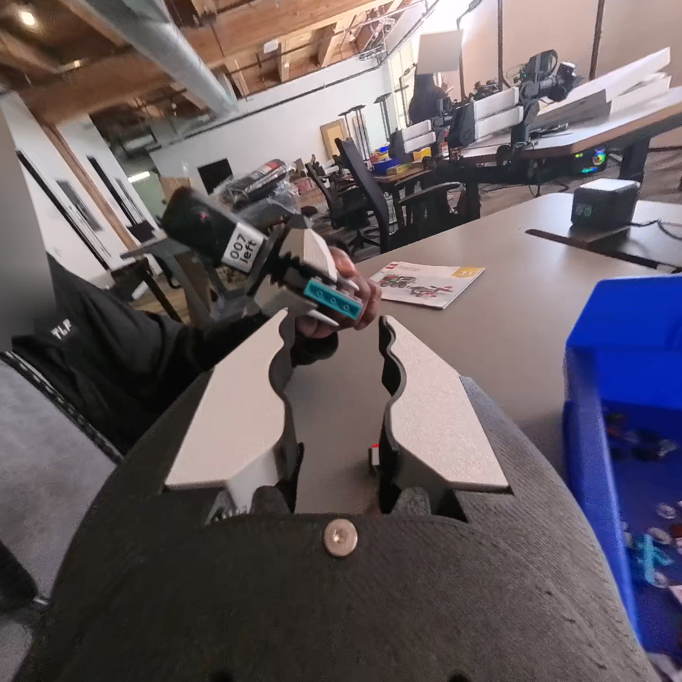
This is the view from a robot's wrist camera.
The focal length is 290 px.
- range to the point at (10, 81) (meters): 3.67
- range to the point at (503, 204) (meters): 3.13
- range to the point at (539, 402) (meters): 0.25
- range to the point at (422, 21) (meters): 4.89
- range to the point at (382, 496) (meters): 0.22
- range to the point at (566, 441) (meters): 0.19
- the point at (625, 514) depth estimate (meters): 0.17
